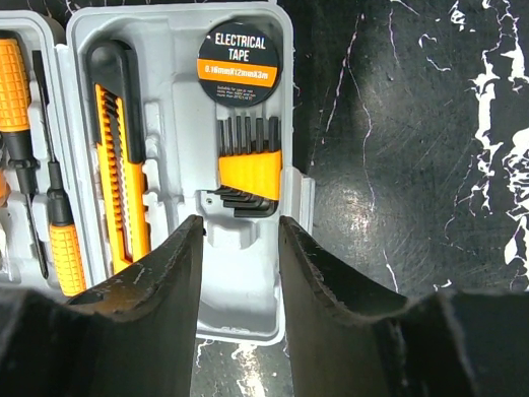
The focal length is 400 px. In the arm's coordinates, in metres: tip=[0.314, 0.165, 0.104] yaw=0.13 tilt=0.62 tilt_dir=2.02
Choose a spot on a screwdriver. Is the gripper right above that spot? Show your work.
Screwdriver: at (0, 56)
Where the gripper would land: (273, 175)
Offset right in the image ≈ -0.156 m
Offset up in the image ≈ 0.066 m
Image right, in the arm's axes = (cos(yaw), sin(yaw)) = (cos(0.13), sin(0.13)) = (0.992, 0.130)
Image up, in the arm's axes = (-sin(yaw), cos(yaw)) = (-0.130, 0.992)
Move = offset right × image right + offset up × image up = -0.156 × (0.992, 0.130) + 0.066 × (-0.130, 0.992) = (-0.163, 0.045) m
Goal = tip + move = (0.314, 0.165) + (-0.163, 0.045) = (0.151, 0.210) m
Length of the move = √((-0.163)² + 0.045²) = 0.169 m
Lined up (within 0.02 m)? 0.169 ≥ 0.02, so no
